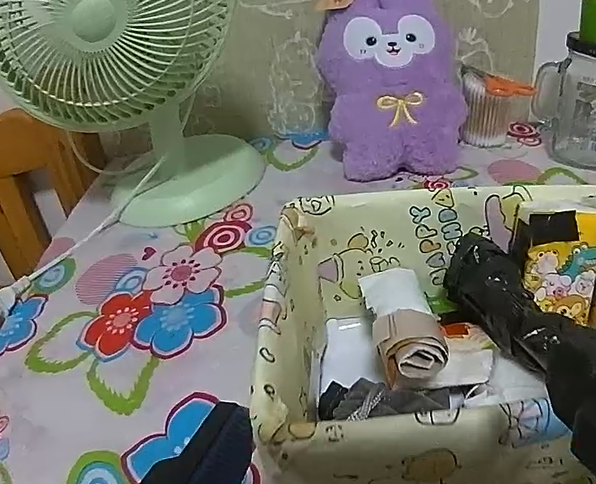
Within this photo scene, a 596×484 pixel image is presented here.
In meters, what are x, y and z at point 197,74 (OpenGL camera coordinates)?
(-0.088, 0.138, -0.394)

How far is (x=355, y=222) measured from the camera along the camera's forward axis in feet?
0.915

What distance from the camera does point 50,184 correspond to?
64.7cm

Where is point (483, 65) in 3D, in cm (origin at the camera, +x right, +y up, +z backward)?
(21.4, 21.8, -54.6)

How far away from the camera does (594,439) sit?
6.6 cm

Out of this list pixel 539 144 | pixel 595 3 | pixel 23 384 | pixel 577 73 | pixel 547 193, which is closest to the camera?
pixel 547 193

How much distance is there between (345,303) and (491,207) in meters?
0.108

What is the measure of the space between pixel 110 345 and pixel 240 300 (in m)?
0.106

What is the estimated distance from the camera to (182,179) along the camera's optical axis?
0.502 metres

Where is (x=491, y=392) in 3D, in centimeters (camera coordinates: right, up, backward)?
(9.5, -7.6, -22.8)

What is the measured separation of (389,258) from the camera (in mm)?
289

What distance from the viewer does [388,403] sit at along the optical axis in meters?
0.225

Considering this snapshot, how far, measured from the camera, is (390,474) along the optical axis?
16.2 cm

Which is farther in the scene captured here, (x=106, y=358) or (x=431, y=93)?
(x=431, y=93)

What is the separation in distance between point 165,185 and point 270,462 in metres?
0.383

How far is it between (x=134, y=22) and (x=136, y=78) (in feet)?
0.151

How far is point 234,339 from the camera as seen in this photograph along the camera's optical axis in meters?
0.338

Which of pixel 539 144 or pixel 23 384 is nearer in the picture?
pixel 23 384

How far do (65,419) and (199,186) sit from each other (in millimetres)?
260

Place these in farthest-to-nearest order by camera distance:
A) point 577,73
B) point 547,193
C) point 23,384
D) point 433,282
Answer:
point 577,73 → point 23,384 → point 433,282 → point 547,193

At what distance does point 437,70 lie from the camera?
456mm

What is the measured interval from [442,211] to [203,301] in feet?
0.638

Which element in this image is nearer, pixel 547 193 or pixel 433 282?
pixel 547 193
